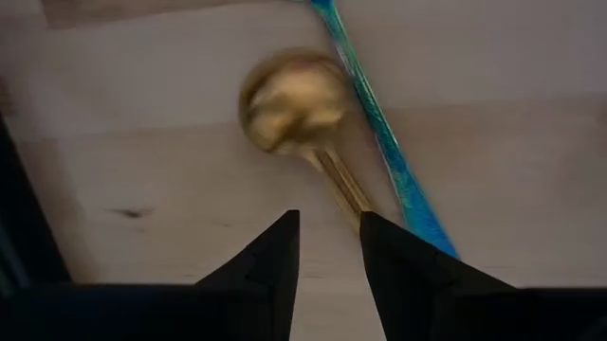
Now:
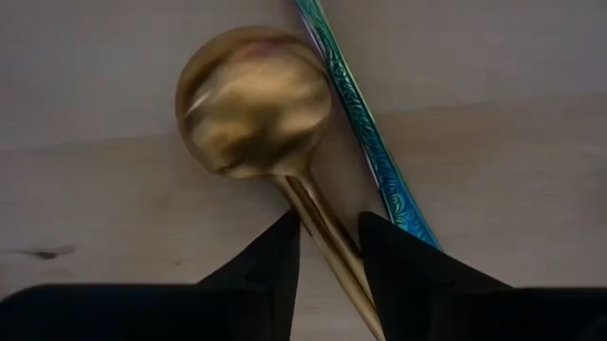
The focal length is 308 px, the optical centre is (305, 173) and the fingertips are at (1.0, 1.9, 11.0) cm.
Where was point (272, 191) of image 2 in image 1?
[305, 165]
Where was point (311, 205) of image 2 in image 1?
[333, 169]
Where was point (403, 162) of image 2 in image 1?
[408, 146]
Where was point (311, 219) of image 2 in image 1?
[333, 181]
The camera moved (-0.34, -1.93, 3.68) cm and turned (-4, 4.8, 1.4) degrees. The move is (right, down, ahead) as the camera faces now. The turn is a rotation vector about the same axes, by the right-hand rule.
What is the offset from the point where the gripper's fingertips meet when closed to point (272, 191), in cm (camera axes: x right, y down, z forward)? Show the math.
Match in image 1: (305, 165)
Lens distortion: small
With the camera's turn undone = (305, 165) rotated by (4, -4.8, -1.4) degrees = (279, 144)
Disparity in y = 144 − 191 = -47 px
Pixels from centre = 144 − 173 = -29 px
Depth = (focal length × move down − pixels from centre × move ahead) ÷ disparity = (308 × (-1.93) − (-29) × 3.68) ÷ (-47) = (-594.44 − (-106.72)) ÷ (-47) = -487.72 ÷ (-47) = 10.4 cm
Right of the camera = (x − centre x) × depth ÷ focal length = (272 − 305) × 10.4 ÷ 308 = -1.1 cm
Down from the camera = (y − centre y) × depth ÷ focal length = (191 − 173) × 10.4 ÷ 308 = 0.6 cm
From the fingertips = (right, down, depth) − fingertips = (-1.1, 0.6, 10.4) − (1.0, 1.9, 11.0) = (-2.1, -1.3, -0.6) cm
Between the fingers? maybe
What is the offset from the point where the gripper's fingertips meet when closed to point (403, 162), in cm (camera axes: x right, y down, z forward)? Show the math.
Match in image 1: (408, 146)
Lens distortion: small
With the camera's turn undone = (408, 146) rotated by (4, -4.8, -1.4) degrees = (380, 123)
Disparity in y = 123 − 162 = -39 px
Pixels from centre = 123 − 173 = -50 px
Depth = (focal length × move down − pixels from centre × move ahead) ÷ disparity = (308 × (-1.93) − (-50) × 3.68) ÷ (-39) = (-594.44 − (-184)) ÷ (-39) = -410.44 ÷ (-39) = 10.5 cm
Right of the camera = (x − centre x) × depth ÷ focal length = (403 − 305) × 10.5 ÷ 308 = 3.3 cm
Down from the camera = (y − centre y) × depth ÷ focal length = (162 − 173) × 10.5 ÷ 308 = -0.4 cm
From the fingertips = (right, down, depth) − fingertips = (3.3, -0.4, 10.5) − (1.0, 1.9, 11.0) = (2.3, -2.3, -0.5) cm
Between the fingers? no
